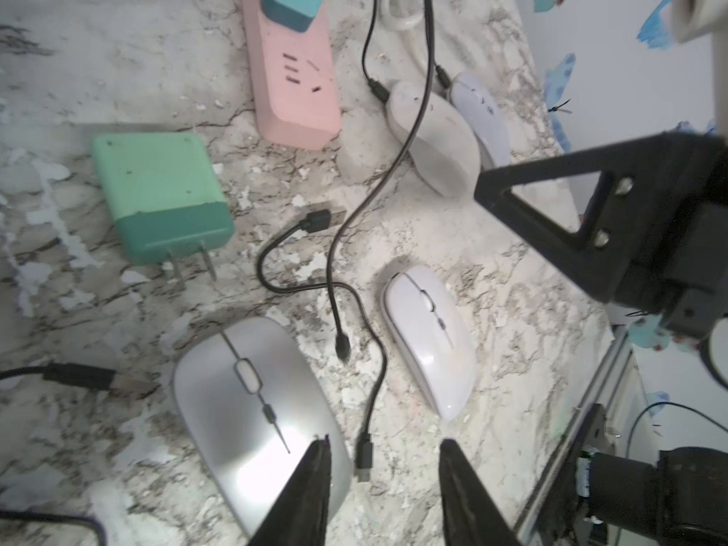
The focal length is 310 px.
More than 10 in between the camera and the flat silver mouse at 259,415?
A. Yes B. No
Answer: B. No
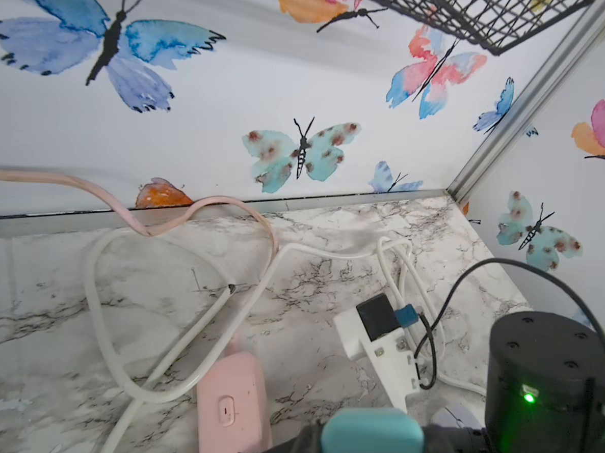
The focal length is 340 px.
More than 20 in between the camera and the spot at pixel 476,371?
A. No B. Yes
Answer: A. No
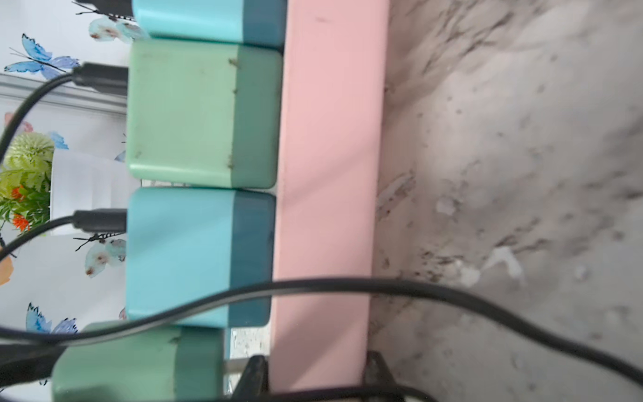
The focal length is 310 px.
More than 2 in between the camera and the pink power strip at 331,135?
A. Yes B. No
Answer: A. Yes
